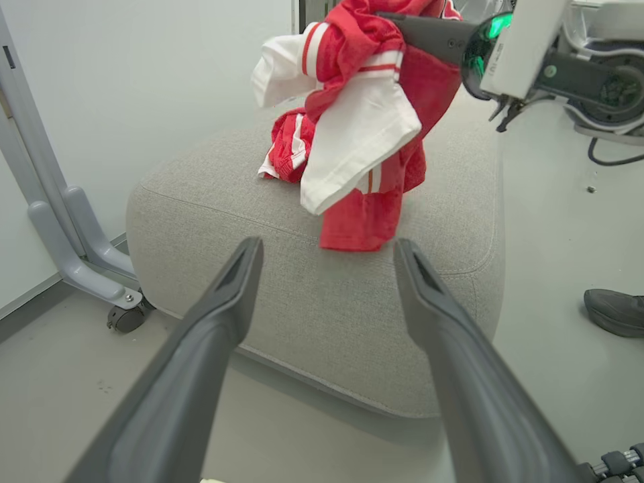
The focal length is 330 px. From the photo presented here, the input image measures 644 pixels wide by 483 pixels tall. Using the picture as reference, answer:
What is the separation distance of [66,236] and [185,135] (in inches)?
15.41

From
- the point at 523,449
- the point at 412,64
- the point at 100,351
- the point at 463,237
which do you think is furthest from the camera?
the point at 100,351

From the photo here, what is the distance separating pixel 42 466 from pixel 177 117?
2.494 ft

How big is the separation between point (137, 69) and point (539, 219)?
1240mm

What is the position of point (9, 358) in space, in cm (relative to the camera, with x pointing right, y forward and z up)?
(-58.0, 58.5, -21.9)

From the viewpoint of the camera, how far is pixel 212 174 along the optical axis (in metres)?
0.465

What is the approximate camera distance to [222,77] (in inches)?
37.69

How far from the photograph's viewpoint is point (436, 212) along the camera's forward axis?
0.399 meters

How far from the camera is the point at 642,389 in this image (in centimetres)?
61.1

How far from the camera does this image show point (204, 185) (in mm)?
454

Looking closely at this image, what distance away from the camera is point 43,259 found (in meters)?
0.631

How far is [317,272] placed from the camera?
0.382m

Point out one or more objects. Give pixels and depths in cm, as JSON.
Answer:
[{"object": "clothing", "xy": [357, 121], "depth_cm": 24.5}, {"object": "seat", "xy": [190, 202], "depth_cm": 44.4}]

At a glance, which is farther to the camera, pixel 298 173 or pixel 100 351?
pixel 100 351

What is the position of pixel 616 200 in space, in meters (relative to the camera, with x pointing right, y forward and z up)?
(1.148, 1.244, 0.160)

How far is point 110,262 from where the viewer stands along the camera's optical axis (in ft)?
2.307

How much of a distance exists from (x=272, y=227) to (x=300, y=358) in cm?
19.1

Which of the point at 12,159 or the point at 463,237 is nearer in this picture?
the point at 463,237
